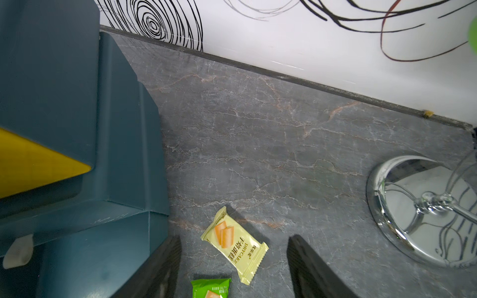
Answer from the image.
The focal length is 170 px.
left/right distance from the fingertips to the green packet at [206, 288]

That's 0.036 meters left.

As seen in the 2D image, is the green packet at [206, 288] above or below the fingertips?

In the 2D image, the green packet at [206, 288] is below the fingertips.

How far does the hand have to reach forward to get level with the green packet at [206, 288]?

0.054 meters from the fingertips.

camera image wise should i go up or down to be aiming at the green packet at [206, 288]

Down, as the camera sees it.

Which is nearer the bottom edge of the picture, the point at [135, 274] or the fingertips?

The point at [135, 274] is nearer the bottom of the picture than the fingertips.

